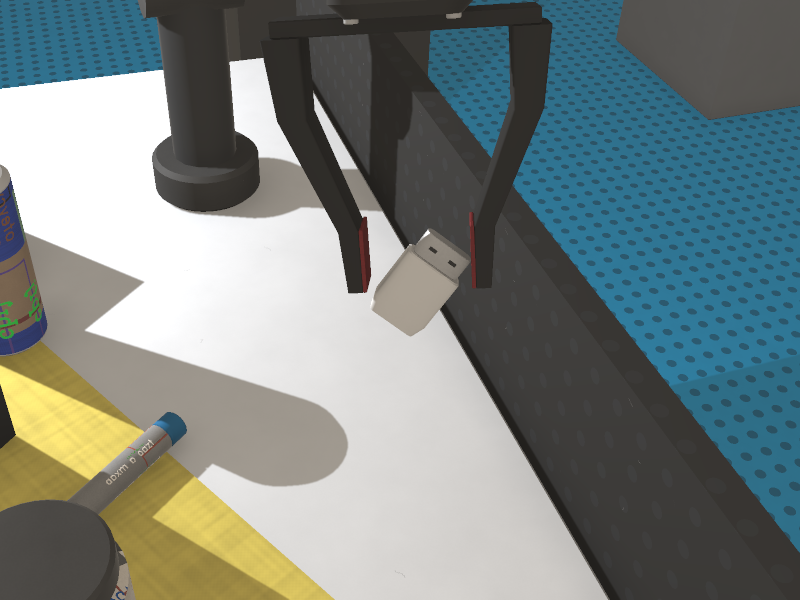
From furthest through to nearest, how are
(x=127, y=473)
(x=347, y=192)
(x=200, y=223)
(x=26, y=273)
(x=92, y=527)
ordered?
1. (x=200, y=223)
2. (x=26, y=273)
3. (x=127, y=473)
4. (x=92, y=527)
5. (x=347, y=192)

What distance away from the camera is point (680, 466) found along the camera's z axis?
1.565ft

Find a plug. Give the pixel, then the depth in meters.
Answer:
[419,283], 0.373 meters

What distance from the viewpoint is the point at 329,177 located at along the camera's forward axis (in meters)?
0.356

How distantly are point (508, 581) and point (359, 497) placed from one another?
105mm

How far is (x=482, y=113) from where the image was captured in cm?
268.1

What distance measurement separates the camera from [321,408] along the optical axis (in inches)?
26.23

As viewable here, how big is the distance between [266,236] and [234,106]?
0.731 feet

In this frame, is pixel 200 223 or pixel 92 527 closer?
pixel 92 527

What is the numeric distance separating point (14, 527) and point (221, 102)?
45.6 centimetres

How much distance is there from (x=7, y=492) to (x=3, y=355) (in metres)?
0.122

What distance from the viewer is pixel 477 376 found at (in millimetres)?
696

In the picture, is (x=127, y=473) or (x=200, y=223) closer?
(x=127, y=473)

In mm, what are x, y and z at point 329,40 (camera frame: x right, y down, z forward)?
(-68, -249, 949)

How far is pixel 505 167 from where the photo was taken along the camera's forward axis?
0.352 m

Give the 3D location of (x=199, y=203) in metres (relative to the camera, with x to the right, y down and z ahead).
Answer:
(-0.168, -0.081, 0.828)

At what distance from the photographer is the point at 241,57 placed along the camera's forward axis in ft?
7.636

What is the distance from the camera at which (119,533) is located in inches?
22.85
